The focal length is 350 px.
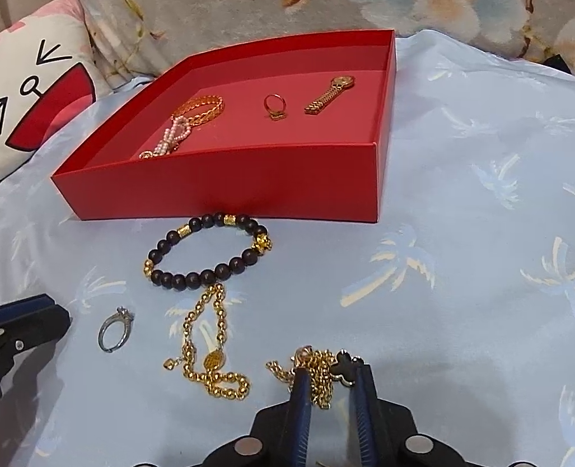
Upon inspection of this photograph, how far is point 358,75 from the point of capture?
13.05 inches

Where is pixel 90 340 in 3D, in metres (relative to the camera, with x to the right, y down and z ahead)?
(-0.108, 0.052, 0.159)

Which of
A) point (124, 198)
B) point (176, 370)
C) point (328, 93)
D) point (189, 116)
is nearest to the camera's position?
point (176, 370)

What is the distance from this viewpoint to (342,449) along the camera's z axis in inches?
3.95

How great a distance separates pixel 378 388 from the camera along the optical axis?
0.377ft

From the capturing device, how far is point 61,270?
0.213 meters

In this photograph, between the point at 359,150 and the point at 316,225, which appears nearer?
the point at 359,150

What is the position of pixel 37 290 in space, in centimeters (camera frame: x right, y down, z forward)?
(-18.5, 3.1, 20.4)

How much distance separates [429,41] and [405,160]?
24.7cm

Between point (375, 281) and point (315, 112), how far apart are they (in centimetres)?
18.1

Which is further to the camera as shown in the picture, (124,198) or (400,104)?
(400,104)

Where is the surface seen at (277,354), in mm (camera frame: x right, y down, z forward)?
(-5, 49, 135)

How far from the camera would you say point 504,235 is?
161 millimetres

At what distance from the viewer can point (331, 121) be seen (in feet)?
0.890

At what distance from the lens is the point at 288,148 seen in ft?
0.528

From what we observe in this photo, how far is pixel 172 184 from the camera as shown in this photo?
199 mm

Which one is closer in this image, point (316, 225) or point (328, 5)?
point (316, 225)

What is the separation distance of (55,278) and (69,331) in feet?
0.208

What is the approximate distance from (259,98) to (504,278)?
0.933ft

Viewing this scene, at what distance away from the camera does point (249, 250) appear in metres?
0.176

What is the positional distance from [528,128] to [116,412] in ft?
1.088

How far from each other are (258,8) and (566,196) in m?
0.461

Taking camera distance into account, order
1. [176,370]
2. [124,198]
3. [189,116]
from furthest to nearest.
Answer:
[189,116]
[124,198]
[176,370]
